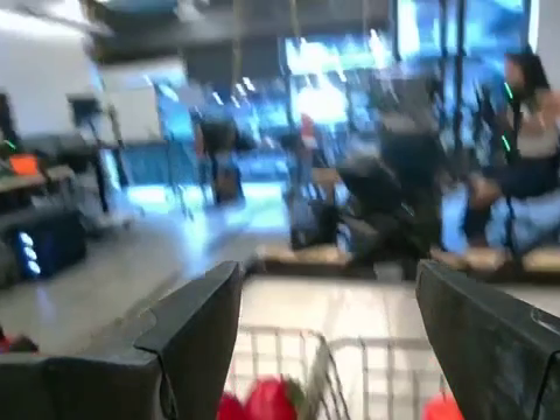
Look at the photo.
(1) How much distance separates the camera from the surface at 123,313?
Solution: 2.4 m
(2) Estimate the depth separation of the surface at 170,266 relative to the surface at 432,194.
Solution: 2.6 m
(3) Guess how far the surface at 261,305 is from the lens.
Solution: 0.7 m
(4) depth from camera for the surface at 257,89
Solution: 4.4 m
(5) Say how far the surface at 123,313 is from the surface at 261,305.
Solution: 2.0 m
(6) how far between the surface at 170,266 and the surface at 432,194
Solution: 2.9 m
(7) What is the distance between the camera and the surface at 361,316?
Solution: 0.7 m
